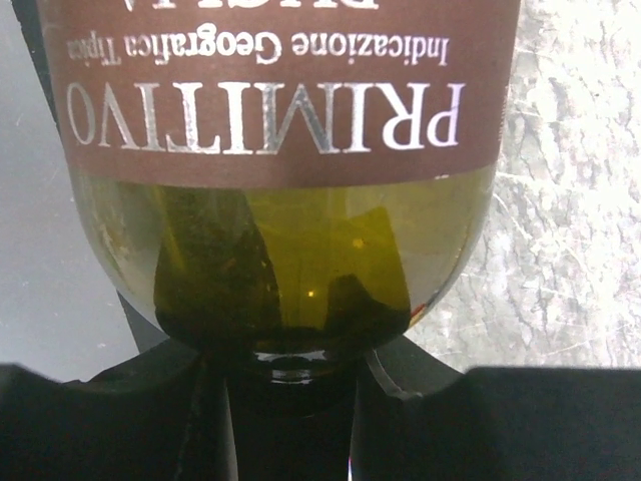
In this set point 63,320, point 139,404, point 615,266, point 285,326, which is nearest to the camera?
point 139,404

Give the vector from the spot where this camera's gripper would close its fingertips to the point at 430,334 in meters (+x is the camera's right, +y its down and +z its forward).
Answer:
(0.093, 0.054, 0.188)

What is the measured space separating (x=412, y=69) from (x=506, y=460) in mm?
50

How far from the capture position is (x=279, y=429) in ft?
0.327

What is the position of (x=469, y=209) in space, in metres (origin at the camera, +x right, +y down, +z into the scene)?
(0.027, -0.006, 0.079)

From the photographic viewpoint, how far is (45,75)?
28.9cm

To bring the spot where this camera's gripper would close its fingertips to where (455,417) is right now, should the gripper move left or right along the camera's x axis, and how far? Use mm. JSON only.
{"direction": "right", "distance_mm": 20}

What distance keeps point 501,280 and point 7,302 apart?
0.393 meters

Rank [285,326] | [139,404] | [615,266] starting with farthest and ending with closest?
[615,266], [285,326], [139,404]

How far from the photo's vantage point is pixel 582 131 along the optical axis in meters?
0.282

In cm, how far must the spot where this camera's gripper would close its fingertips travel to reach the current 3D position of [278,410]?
5.6

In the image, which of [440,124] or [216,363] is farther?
[216,363]

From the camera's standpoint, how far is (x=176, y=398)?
6.6 centimetres

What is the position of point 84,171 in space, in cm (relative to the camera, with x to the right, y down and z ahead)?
(-4.0, -1.2, 7.2)

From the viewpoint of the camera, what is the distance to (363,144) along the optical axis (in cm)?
6.2

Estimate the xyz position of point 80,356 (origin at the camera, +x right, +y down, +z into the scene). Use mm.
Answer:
(-204, 98, 364)

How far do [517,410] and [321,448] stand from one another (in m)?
0.082

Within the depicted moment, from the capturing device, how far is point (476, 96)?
70 mm

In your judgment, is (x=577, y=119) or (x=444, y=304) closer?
(x=577, y=119)

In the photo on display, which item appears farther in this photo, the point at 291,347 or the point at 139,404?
the point at 291,347

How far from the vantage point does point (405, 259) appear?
0.074 meters

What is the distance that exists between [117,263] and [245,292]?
0.084 feet

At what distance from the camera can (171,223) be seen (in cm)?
6.7

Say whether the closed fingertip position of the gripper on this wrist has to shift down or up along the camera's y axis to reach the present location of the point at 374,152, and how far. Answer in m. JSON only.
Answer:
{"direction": "up", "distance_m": 0.031}

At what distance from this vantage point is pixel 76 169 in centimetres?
7.5

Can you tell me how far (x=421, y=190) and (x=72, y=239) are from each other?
33.2cm

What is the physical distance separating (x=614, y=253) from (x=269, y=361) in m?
0.314
